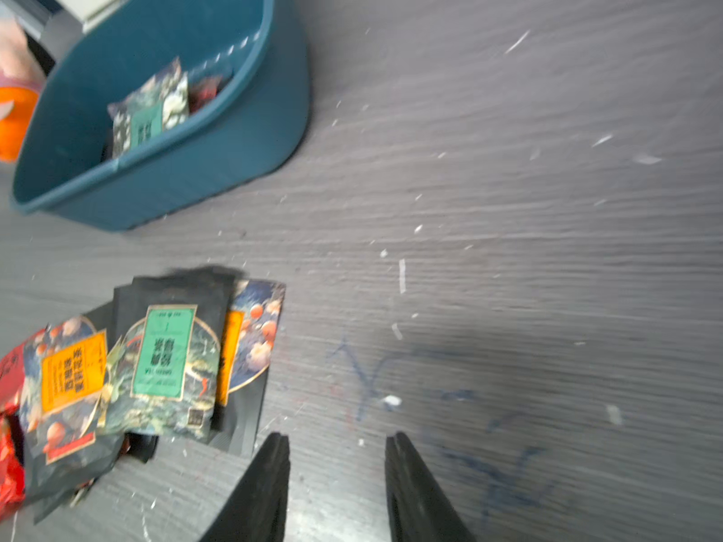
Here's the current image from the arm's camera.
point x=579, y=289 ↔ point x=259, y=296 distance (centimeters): 15.8
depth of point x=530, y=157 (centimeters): 14.8
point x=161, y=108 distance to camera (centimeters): 20.6
